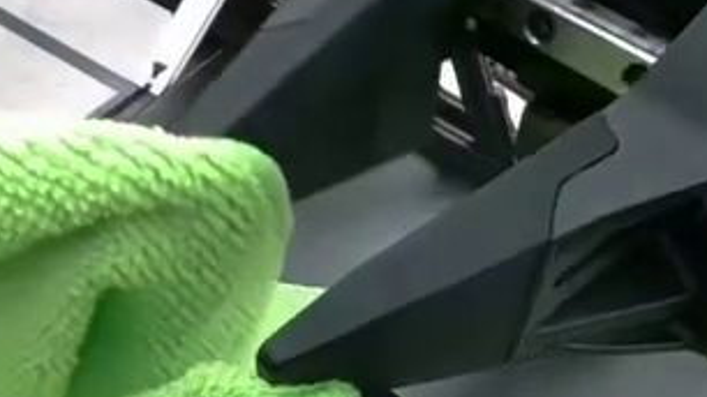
Query: Between the surface at <472, 328> and the surface at <698, 331>, how far is it? Round it.
Result: 2in
Query: Is it the surface at <185, 192> or the surface at <440, 38> that's farther from the camera?
Result: the surface at <440, 38>
Query: For this photo, is the surface at <551, 384> or the surface at <472, 328> closer to the camera?
Result: the surface at <472, 328>
Query: Let me check the distance from the surface at <185, 192> to the surface at <551, 384>. Round it.
Result: 15in
Query: Find the depth of the surface at <698, 331>. Round it.
Result: 5in
Query: Range to the surface at <645, 79>? Round it.
Result: 4in
Query: Is the surface at <636, 146> in excess of 10in from the lens?
Result: no
Query: Roughly how far is the surface at <440, 38> from the surface at <636, 146> in the actual scene? Round it.
Result: 2in
